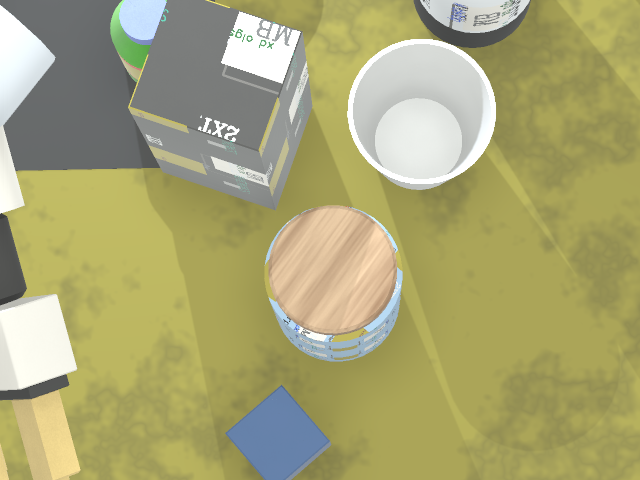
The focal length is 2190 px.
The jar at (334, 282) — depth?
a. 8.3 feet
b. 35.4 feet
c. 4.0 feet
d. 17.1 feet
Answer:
c.
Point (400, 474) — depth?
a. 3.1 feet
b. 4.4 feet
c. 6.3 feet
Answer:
b.
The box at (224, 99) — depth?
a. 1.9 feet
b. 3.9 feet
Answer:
b.
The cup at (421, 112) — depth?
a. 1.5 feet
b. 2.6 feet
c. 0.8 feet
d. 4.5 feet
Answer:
d.
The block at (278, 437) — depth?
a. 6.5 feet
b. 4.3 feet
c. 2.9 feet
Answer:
b.
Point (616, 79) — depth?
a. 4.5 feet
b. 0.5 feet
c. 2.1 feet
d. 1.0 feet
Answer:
a.
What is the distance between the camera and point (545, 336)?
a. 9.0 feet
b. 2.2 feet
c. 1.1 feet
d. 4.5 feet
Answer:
d.
